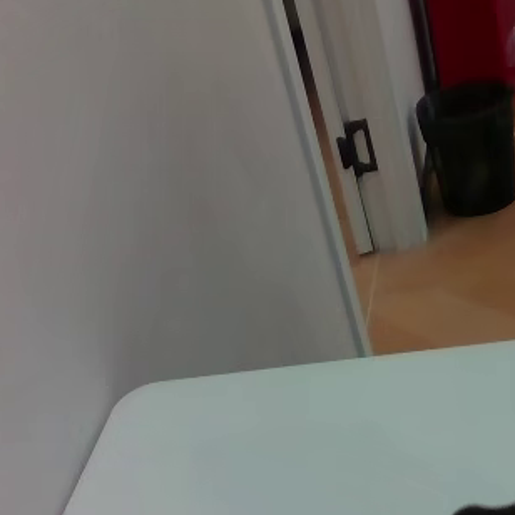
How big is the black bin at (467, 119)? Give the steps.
Actual span ≈ 28.3 cm
Opposite edges: (463, 84), (470, 214)
Apparent span = √((470 − 463)² + (214 − 84)²) = 130 px
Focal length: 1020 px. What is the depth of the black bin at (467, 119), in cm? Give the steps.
Distance from the camera = focal length × actual span / apparent span = 1020 × 28.3 / 130 = 222.0 cm
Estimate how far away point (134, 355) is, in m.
0.74
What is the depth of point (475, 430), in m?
0.58
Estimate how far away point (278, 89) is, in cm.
120.8
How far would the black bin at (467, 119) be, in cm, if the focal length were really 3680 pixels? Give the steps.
Distance from the camera = focal length × actual span / apparent span = 3680 × 28.3 / 130 = 801.1 cm
